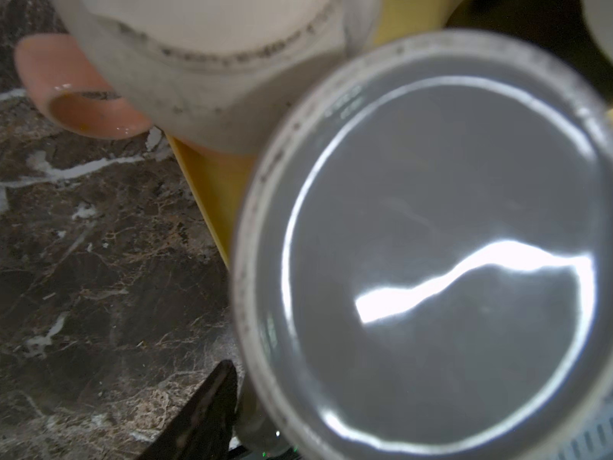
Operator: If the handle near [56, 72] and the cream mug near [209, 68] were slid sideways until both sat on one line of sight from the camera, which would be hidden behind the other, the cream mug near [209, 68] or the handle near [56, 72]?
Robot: The handle.
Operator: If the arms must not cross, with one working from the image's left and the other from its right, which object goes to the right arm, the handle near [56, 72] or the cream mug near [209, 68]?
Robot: The cream mug.
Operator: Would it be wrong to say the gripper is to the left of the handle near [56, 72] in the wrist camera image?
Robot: Yes.
